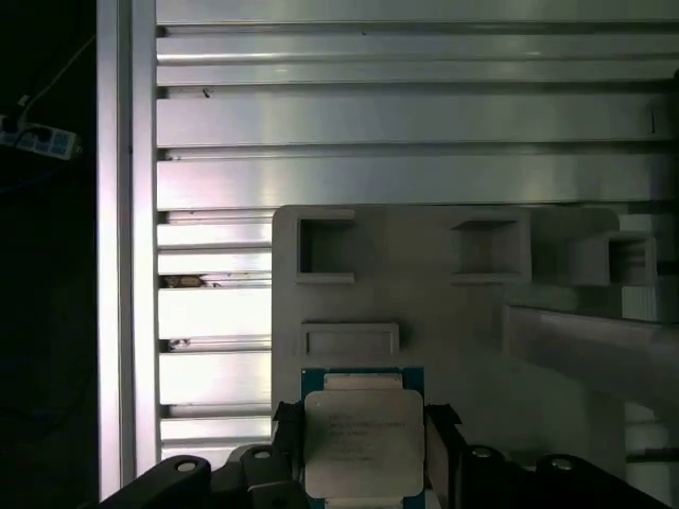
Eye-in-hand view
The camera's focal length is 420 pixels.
depth from camera for the ribbed silver aluminium table seen at (212, 180)
Give it in mm. Just the number.
262
Give me the range from the camera to the small rectangular moulding seen at (350, 339). Give it in mm. Just the number.
243
Quick one: depth of the flat grey plastic fixture plate seen at (424, 318), in mm? Just the number.
256
Guess how far the spot at (215, 230) is from the lens. Give it in mm. Just the number.
261
Determine whether the cpu seen at (364, 443) is positioned at a distance of less than 90 mm from the camera. (yes/no)
No
Please tell me the depth of the spot at (454, 71) as seen from the camera. Give it in mm. Just the number.
270
In this picture, how far from the camera is the spot at (638, 364), in mm? Just the number.
138
